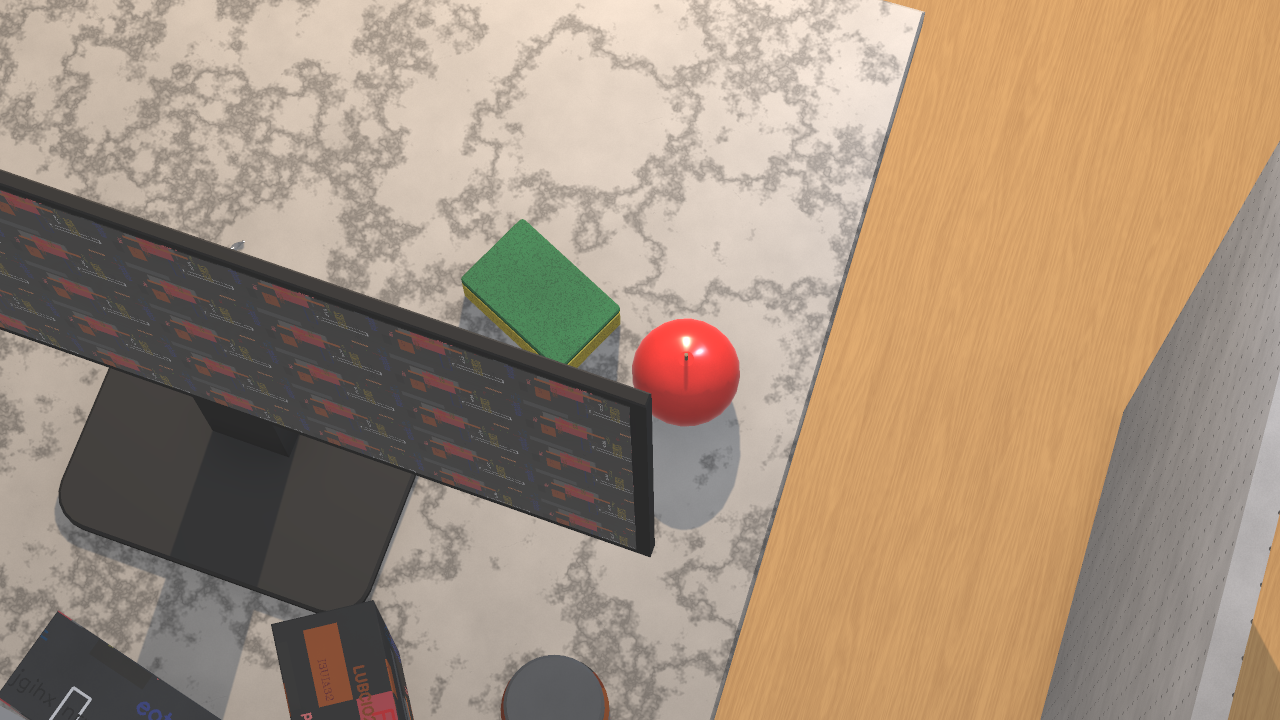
**Question:** Please tell me the depth of the sponge seen at (x=540, y=297) as seen from the camera. Tell me briefly.
**Answer:** Approximately 1.96 meters.

**Question:** how far away is the monitor seen at (x=305, y=379) from the sponge seen at (x=540, y=297)
Tell me briefly.
**Answer:** That's roughly 0.32 meters.

**Question:** checking depth order, the spot at (x=955, y=0) or the monitor seen at (x=305, y=379) nearer the camera? Tell me briefly.
**Answer:** The monitor seen at (x=305, y=379) is in front.

**Question:** Find the distance between the spot at (x=62, y=581) and the spot at (x=146, y=258). Tell me briefly.
**Answer:** About 0.48 meters, straight-line.

**Question:** How far back from the lens is the spot at (x=231, y=481)? Tell me briefly.
**Answer:** I'd estimate 1.95 meters.

